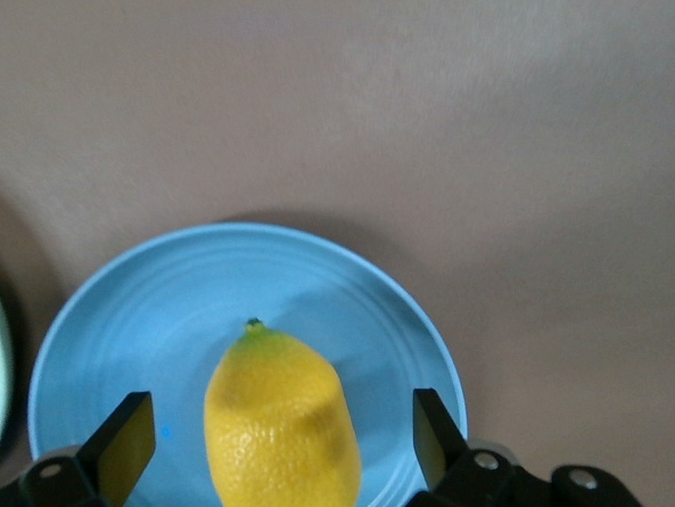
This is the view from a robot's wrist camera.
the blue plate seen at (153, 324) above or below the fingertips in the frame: Above.
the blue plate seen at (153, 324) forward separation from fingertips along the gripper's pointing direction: 4.1 cm.
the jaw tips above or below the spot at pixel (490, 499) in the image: Above.
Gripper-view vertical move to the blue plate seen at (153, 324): Up.
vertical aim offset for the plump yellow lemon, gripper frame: Down by 0.8 cm.
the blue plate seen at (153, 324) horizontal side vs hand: Left.
